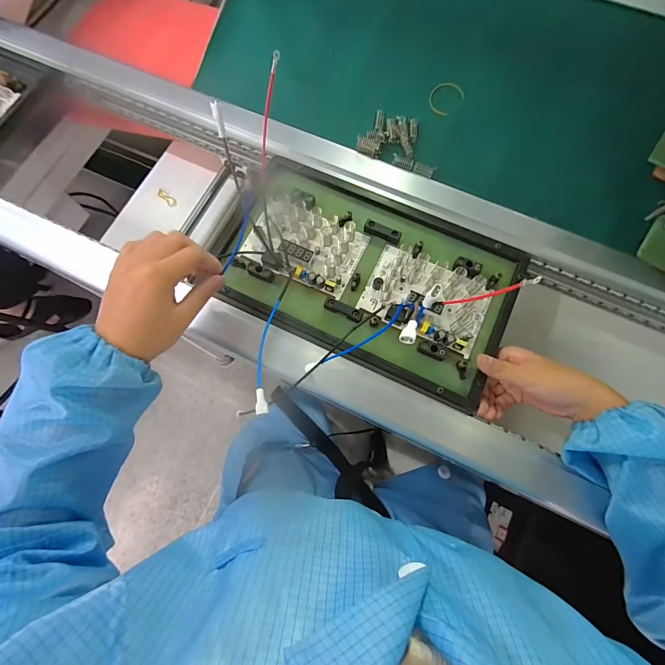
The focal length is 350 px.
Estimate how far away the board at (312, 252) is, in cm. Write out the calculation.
Edge pixels: (257, 219), (356, 268)
Physical size ≈ 12.9 cm
Size in pixels = √((356 - 257)² + (268 - 219)²) = 110 px
Distance = focal length × physical size / size in pixels = 350 × 12.9 / 110 = 41.0 cm
